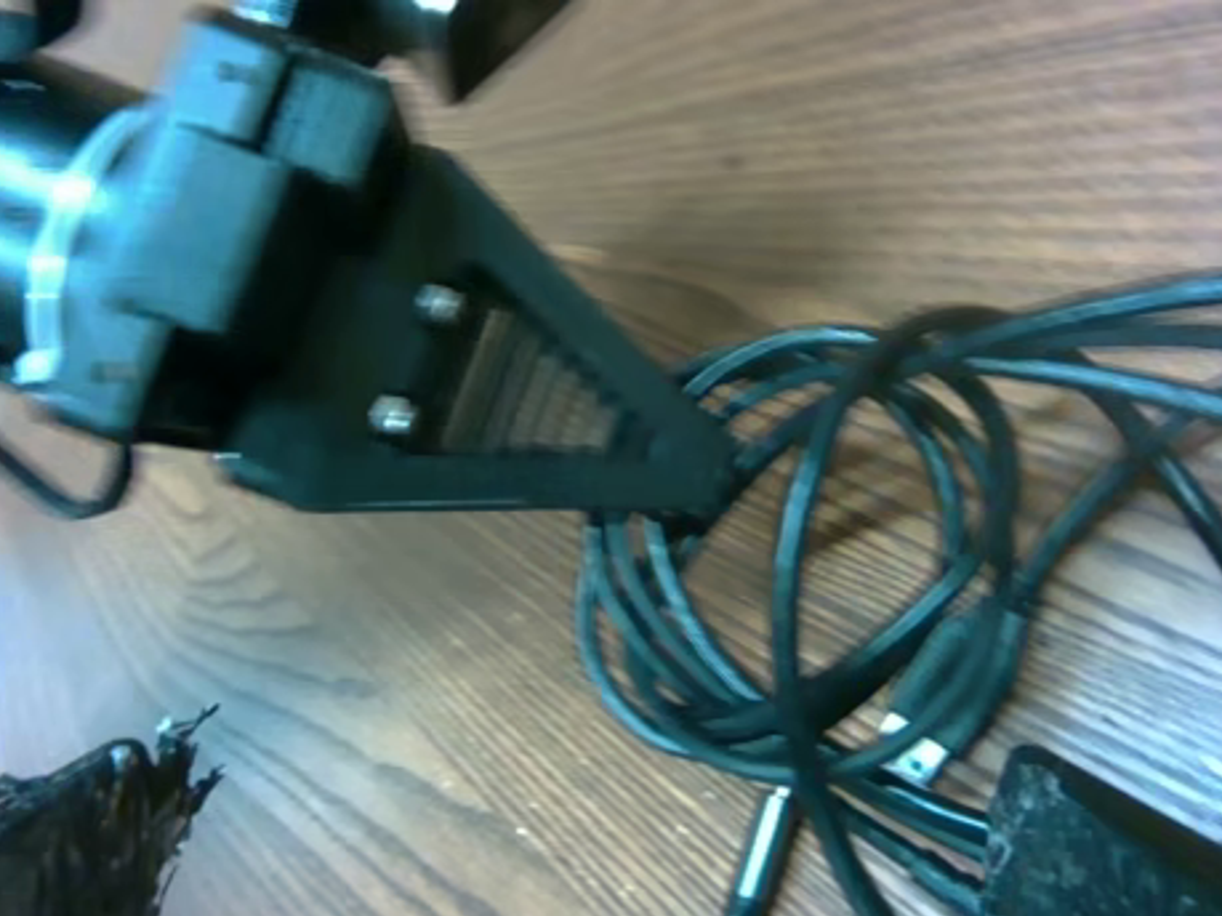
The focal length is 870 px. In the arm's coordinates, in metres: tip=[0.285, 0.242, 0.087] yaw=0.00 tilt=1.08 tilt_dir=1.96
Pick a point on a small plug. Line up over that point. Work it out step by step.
Small plug: at (914, 762)
Where the gripper would land: (894, 869)
Error right in the picture: about 0.008 m
Error up in the picture: about 0.018 m
Picture right, in the arm's axes = (cos(yaw), sin(yaw)) = (cos(0.00), sin(0.00)) = (1.000, 0.000)
Picture up, in the arm's axes = (-sin(yaw), cos(yaw)) = (0.000, 1.000)
Move = error right * picture right + error up * picture up = 0.008 * (1.000, 0.000) + 0.018 * (0.000, 1.000) = (0.008, 0.018) m
New position = tip + move = (0.285, 0.242) + (0.008, 0.018) = (0.293, 0.260) m
Distance to move = sqrt(0.008^2 + 0.018^2) = 0.01970 m
Lined up before the move (within 0.02 m)? 0.01970 < 0.02, so yes
